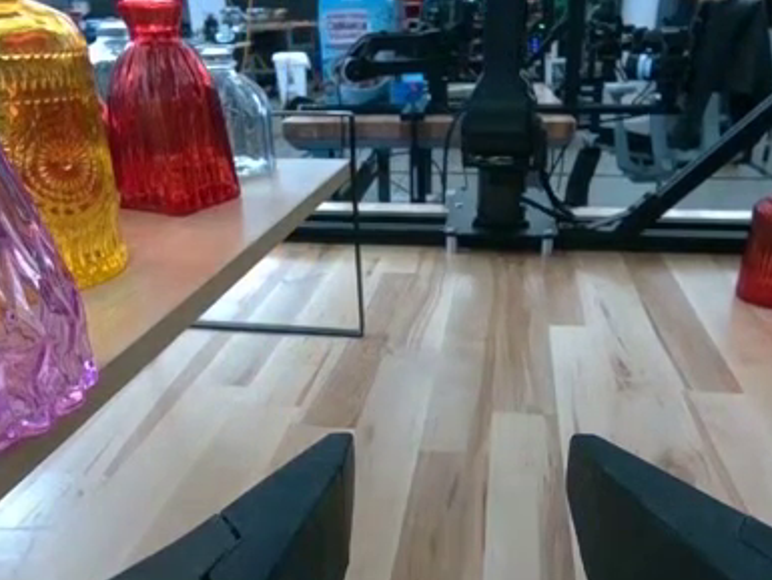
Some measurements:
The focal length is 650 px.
The distance from the fingertips to the red fluted vase at (169,135) is 30.9 centimetres.
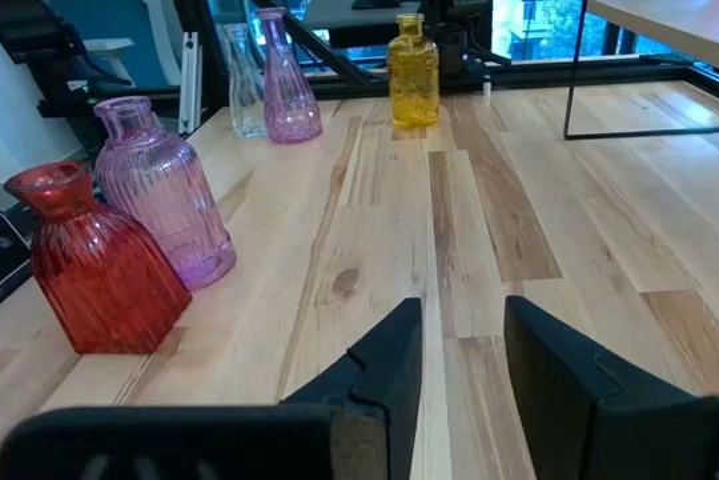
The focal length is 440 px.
The distance from the fingertips to the ribbed pink vase at (151,175) is 24.9 centimetres.
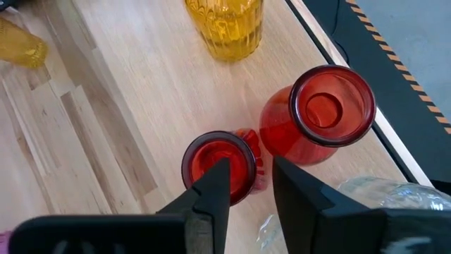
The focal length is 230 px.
The distance from the fingertips to the red vase at (318,113) is 5.1 centimetres.
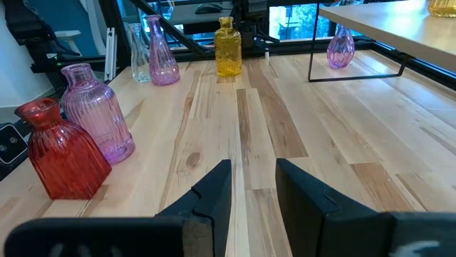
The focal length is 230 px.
The distance from the fingertips to the ribbed pink vase at (92,111) is 24.9 centimetres.
